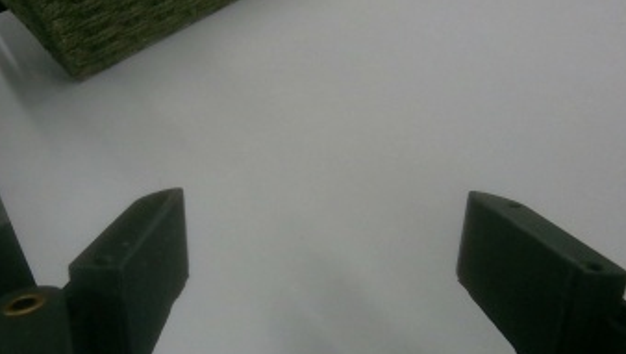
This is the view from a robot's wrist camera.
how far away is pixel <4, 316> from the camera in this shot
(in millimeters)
57 millimeters
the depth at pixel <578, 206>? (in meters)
0.206 meters
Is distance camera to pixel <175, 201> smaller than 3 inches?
no
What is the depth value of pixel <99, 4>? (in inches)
11.6 inches
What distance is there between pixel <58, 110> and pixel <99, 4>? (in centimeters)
8.6 centimeters
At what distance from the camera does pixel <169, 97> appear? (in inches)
11.4 inches
